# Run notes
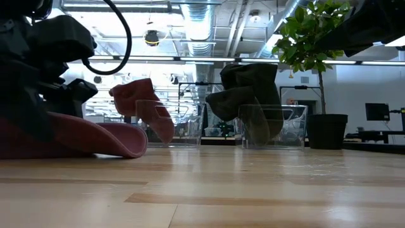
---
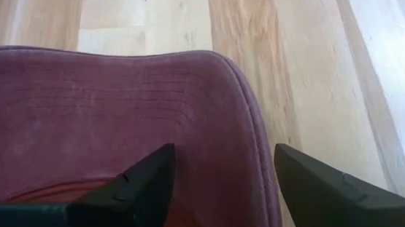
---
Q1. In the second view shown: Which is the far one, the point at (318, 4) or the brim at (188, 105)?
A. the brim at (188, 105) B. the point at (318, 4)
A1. B

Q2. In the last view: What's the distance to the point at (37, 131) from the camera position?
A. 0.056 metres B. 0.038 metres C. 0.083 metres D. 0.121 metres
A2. D

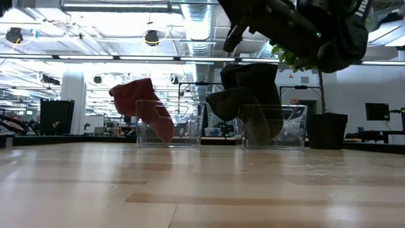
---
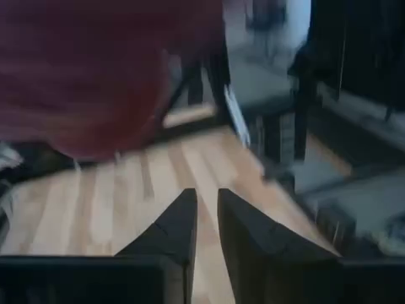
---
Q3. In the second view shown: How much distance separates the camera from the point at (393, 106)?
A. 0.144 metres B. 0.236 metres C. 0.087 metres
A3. A

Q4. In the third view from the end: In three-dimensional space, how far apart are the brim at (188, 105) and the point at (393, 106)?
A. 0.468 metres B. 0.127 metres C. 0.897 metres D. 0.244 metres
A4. B

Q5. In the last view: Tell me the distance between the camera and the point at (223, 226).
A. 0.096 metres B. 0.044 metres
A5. A

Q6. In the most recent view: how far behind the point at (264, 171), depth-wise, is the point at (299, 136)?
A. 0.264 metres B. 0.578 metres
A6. A

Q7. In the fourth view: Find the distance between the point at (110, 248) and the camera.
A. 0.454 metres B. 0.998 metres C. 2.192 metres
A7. A

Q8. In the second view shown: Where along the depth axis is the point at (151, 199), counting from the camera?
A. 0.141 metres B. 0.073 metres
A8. B

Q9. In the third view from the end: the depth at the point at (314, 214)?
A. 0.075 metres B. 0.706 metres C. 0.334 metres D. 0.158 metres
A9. A

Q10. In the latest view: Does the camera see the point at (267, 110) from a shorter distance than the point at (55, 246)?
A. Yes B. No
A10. B

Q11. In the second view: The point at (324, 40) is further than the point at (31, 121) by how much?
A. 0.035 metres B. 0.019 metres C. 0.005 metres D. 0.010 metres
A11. A

